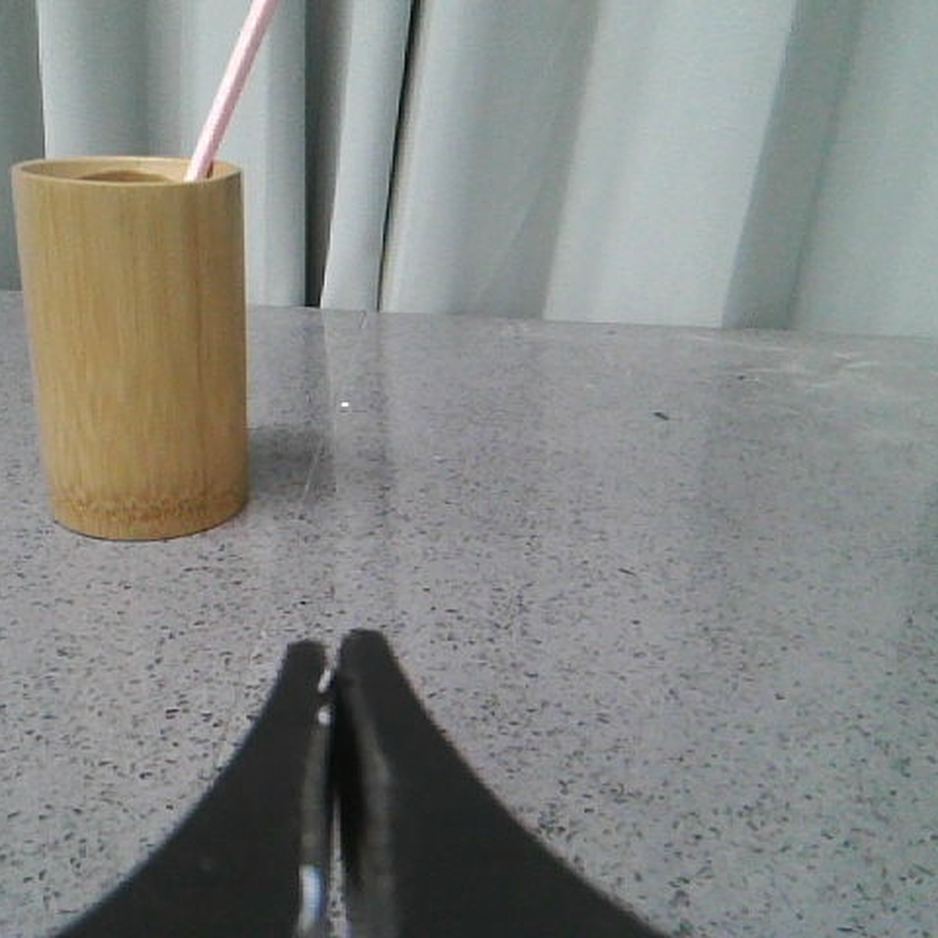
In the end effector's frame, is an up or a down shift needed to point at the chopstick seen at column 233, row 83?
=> up
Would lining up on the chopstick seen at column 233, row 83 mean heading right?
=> no
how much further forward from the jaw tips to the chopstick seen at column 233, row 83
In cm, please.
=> 28.9 cm
